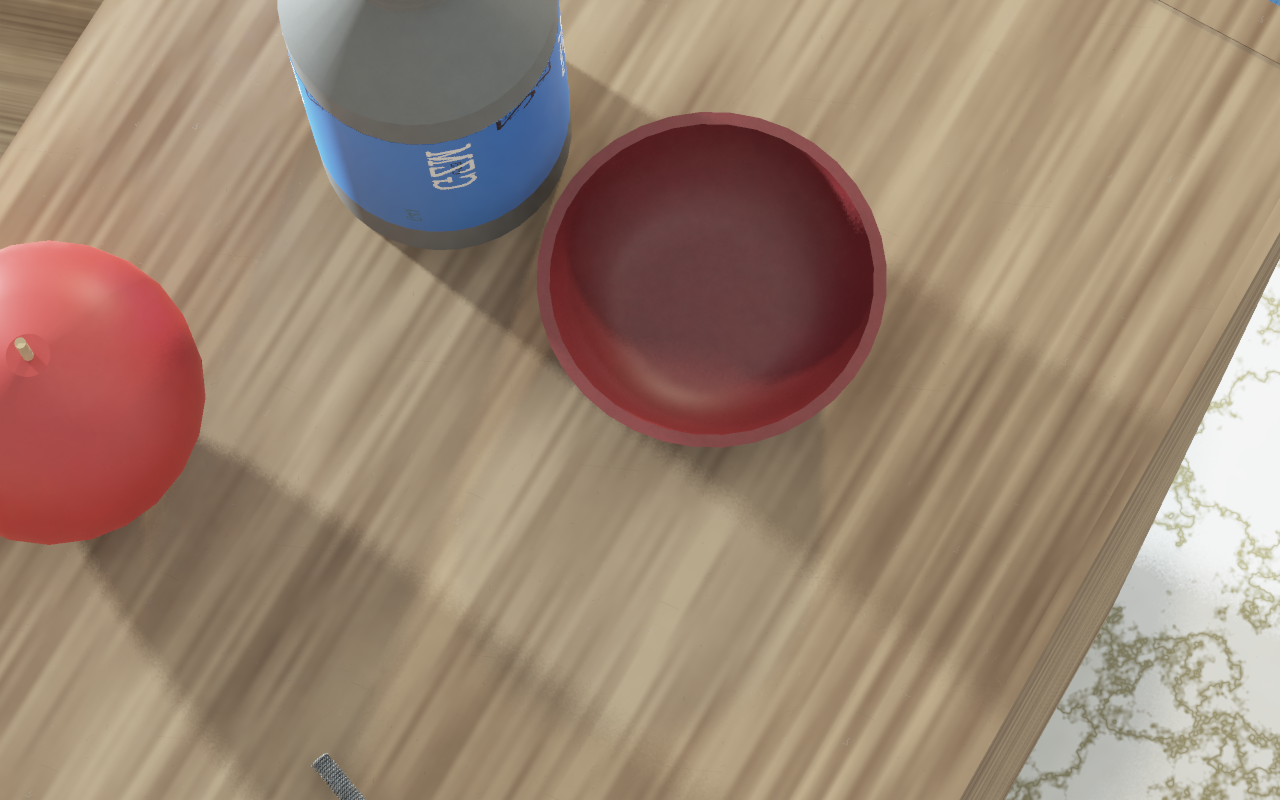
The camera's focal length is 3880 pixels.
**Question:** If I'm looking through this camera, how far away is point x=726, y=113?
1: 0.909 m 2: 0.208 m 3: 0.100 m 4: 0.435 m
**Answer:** 1

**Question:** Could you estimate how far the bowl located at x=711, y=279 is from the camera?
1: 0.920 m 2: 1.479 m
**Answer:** 1

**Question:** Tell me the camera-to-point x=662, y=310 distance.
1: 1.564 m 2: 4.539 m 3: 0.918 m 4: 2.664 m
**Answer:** 3

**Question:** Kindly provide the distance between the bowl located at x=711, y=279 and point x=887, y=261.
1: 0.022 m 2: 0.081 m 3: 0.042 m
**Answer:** 3

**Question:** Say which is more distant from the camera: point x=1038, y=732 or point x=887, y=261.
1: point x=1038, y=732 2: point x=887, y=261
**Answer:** 1

